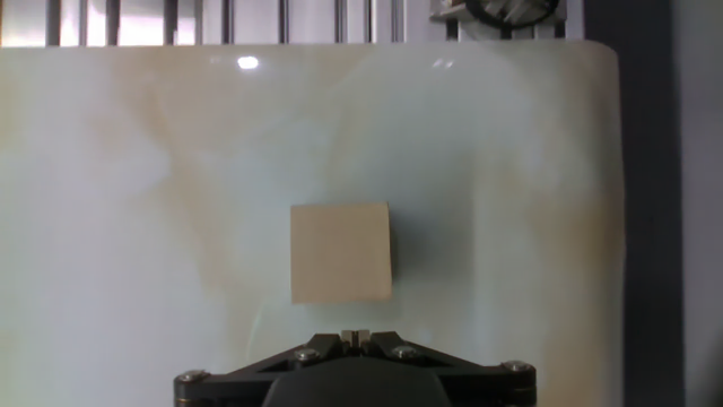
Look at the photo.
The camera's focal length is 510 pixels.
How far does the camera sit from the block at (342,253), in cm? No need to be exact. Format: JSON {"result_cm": 30}
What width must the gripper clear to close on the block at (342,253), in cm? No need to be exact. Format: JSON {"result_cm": 6}
